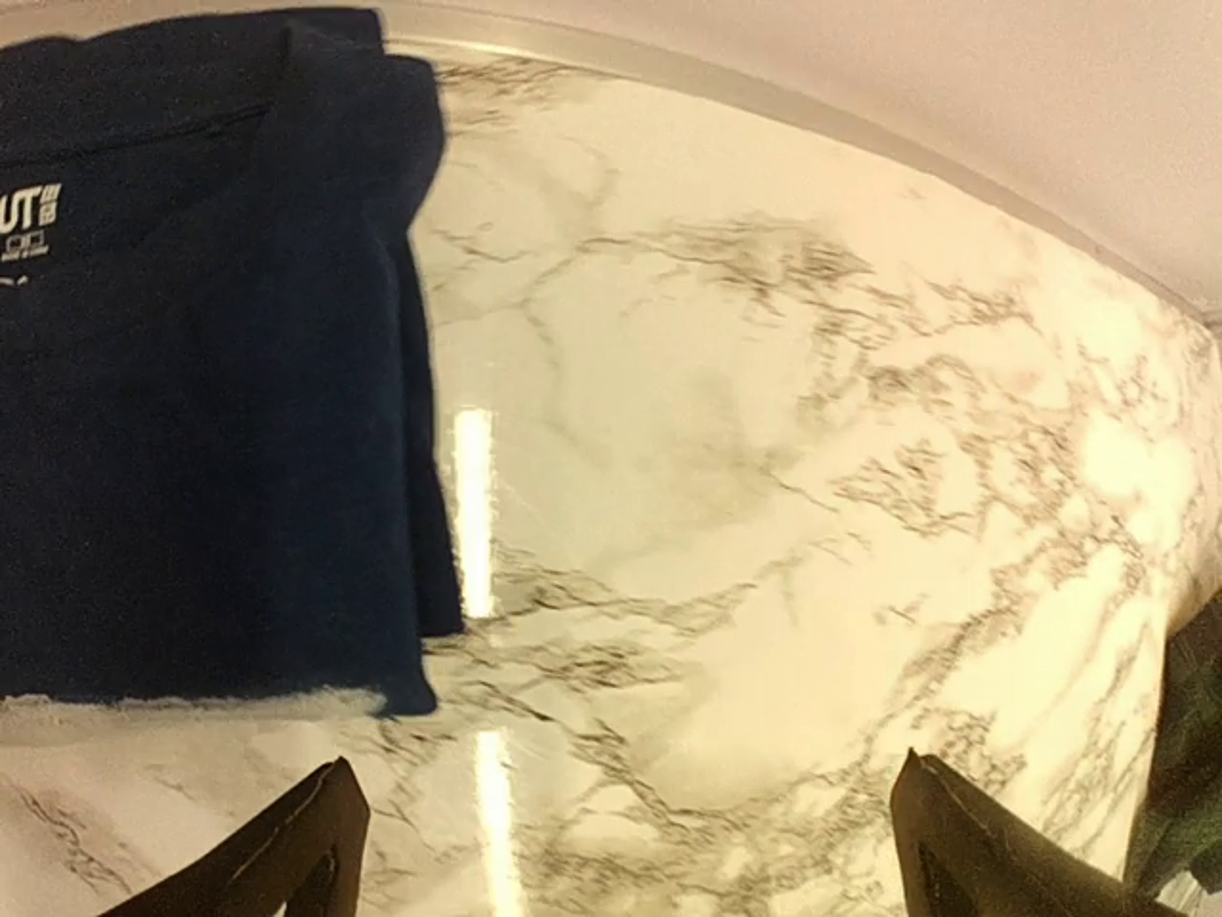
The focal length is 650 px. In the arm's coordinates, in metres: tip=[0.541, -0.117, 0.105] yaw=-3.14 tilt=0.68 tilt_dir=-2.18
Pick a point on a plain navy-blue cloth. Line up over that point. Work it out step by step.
Plain navy-blue cloth: pixel (226, 526)
Where the gripper would land: (495, 688)
Error right in the picture ~ -0.070 m
Error up in the picture ~ 0.045 m
Picture right, in the arm's axes = (cos(yaw), sin(yaw)) = (cos(-3.14), sin(-3.14)) = (-1.000, -0.002)
Picture up, in the arm's axes = (-sin(yaw), cos(yaw)) = (0.002, -1.000)
Move = error right * picture right + error up * picture up = -0.070 * (-1.000, -0.002) + 0.045 * (0.002, -1.000) = (0.070, -0.045) m
Goal = tip + move = (0.541, -0.117) + (0.070, -0.045) = (0.611, -0.162) m
Length of the move = sqrt(0.070**2 + (-0.045)**2) = 0.083 m
Lined up before moving (within 0.02 m)? 0.083 >= 0.02, so no
